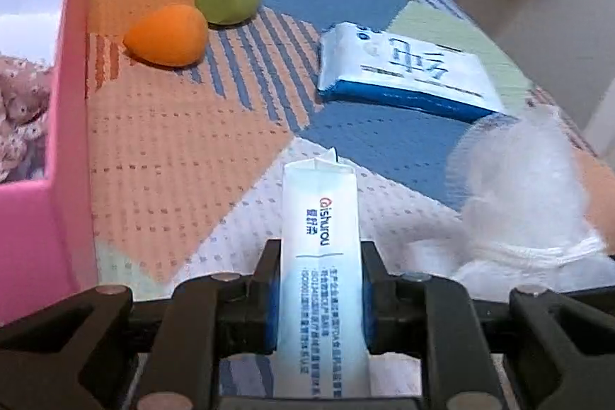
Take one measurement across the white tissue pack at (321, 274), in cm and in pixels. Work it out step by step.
Physical span ≈ 1.9 cm
Opposite edges: (280, 277), (361, 272)
Apparent span = √((361 − 280)² + (277 − 272)²) = 81 px
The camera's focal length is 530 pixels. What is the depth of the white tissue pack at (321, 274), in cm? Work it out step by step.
Depth = focal length × physical span ÷ apparent span = 530 × 1.9 ÷ 81 = 12.4 cm
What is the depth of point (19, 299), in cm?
11.7
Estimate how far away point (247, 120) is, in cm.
29.8
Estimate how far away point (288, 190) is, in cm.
14.0
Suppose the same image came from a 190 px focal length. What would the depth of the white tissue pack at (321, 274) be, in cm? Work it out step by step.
Depth = focal length × physical span ÷ apparent span = 190 × 1.9 ÷ 81 = 4.5 cm
